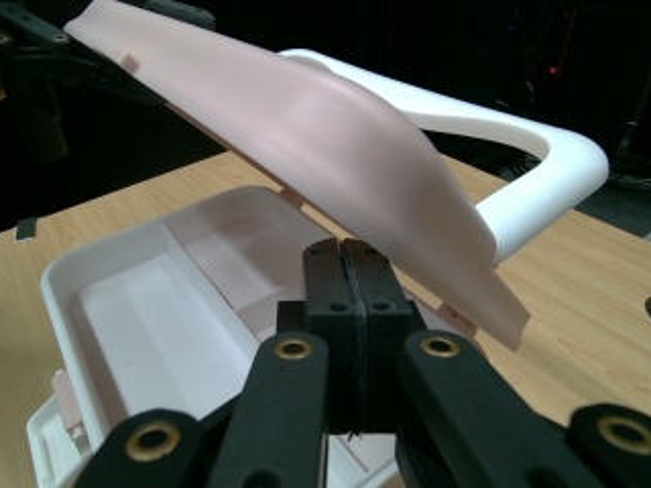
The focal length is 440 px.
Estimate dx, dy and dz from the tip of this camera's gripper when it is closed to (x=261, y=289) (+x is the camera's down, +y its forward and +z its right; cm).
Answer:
(2.1, 15.5, -4.2)

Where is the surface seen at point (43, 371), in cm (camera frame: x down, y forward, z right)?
(10.6, 35.6, -23.6)

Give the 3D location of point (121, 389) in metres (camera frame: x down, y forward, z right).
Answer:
(0.073, 0.217, -0.103)

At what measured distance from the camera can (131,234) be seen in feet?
0.92

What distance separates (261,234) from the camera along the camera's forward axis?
1.018 feet

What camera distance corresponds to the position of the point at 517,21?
5.883 feet

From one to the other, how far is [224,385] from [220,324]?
39mm

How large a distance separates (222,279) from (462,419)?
0.776ft

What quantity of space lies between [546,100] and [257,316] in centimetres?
211.3

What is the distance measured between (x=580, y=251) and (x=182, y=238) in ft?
1.27

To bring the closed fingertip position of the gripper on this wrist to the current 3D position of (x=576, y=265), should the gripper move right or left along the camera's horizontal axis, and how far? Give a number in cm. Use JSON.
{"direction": "right", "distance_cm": 23.8}

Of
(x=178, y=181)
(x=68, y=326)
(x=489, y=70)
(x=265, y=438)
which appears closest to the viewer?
(x=265, y=438)

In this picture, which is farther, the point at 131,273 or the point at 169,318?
the point at 131,273

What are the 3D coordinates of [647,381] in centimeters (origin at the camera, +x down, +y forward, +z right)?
(10.1, 33.4, 23.6)

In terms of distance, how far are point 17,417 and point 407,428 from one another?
36.6cm

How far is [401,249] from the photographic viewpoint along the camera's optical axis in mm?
85

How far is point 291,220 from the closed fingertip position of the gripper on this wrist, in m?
0.19

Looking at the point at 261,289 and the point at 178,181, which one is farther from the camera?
the point at 178,181

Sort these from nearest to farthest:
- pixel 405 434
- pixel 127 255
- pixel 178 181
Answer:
pixel 405 434 < pixel 127 255 < pixel 178 181

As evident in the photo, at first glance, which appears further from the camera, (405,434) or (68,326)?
(68,326)

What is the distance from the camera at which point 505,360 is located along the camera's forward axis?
0.35 metres

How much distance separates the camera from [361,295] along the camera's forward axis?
0.08 m

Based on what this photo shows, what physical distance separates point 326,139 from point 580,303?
15.59 inches

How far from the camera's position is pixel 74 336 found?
22.3 cm

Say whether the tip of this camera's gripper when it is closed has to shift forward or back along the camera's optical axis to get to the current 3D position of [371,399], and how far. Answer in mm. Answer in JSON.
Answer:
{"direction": "back", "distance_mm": 34}

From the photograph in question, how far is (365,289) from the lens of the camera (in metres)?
0.08

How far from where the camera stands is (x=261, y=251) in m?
0.30
